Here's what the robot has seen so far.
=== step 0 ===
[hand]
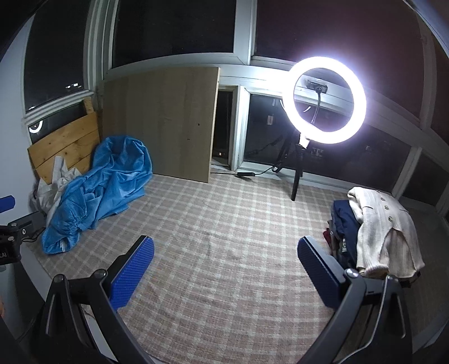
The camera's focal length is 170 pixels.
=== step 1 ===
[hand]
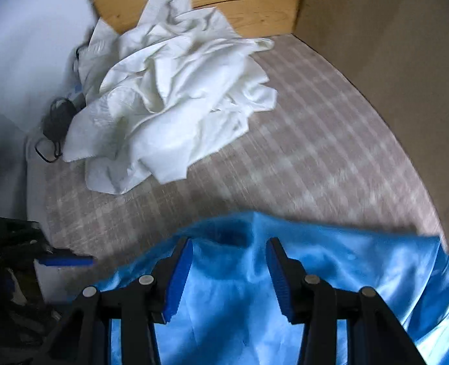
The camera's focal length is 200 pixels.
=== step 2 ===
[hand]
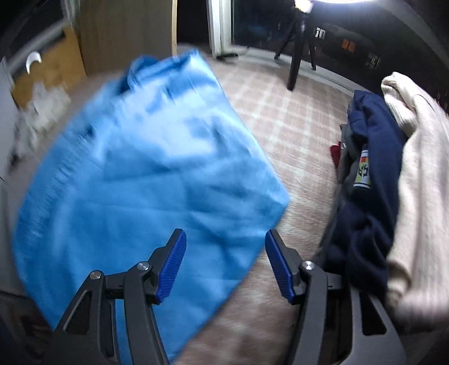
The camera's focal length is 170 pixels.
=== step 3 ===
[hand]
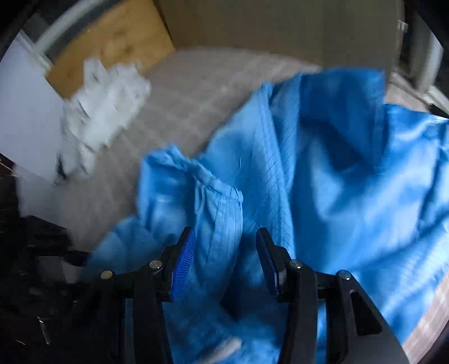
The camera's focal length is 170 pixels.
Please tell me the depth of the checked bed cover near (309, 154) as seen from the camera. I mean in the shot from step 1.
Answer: 202 millimeters
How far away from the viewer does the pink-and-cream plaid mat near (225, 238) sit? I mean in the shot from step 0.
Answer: 385 millimeters
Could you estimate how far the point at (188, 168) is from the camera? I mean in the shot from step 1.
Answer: 203 millimeters
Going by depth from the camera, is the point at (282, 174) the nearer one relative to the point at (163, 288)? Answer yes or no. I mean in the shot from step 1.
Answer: No
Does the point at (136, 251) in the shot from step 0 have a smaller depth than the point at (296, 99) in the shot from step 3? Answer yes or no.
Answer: Yes
